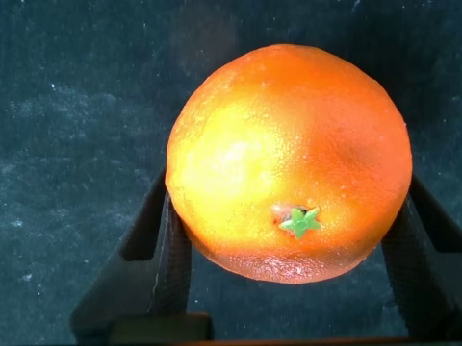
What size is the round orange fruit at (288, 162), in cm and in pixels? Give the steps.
Physical size ~ 6.7 cm
Opposite edges: (231, 271), (343, 60)
Size in pixels = sqrt((343 - 231)**2 + (271 - 60)**2) = 239 px
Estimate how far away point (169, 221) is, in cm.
8.6
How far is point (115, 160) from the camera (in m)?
0.122
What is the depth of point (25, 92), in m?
0.107
